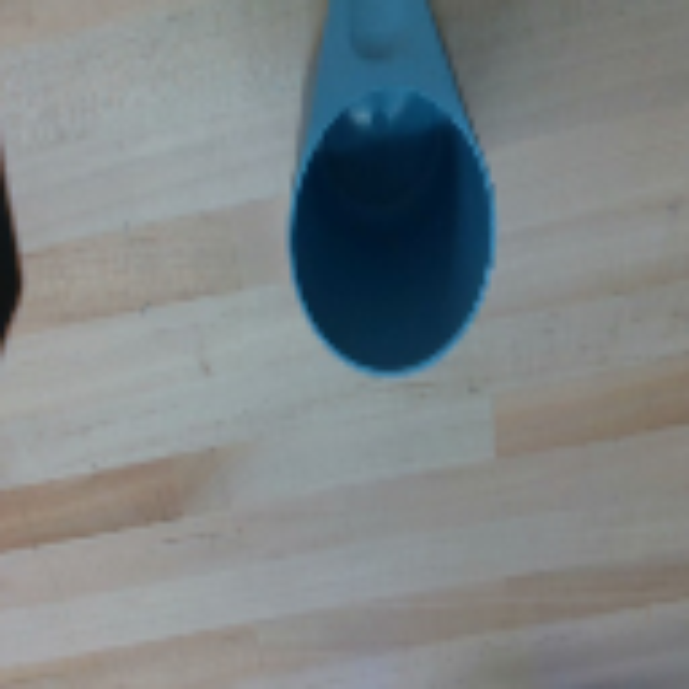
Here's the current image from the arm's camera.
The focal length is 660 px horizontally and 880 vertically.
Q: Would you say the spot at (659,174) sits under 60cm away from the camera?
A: Yes.
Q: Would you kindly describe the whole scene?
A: A blue, hollow object with an oval opening and a tapering upper part lies against a light wooden surface made of joined strips. Part of a dark object shows at the left edge. The rest of the surface is mostly empty, and the picture is a little blurry.
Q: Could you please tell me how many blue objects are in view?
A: There is one blue object in view.
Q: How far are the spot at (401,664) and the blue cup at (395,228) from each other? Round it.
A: About 25cm.
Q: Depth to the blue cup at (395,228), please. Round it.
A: About 34cm.
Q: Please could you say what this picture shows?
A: The picture shows a blue, scoop-like object with an oval opening on a pale wooden surface, with a bit of something dark at the left edge.
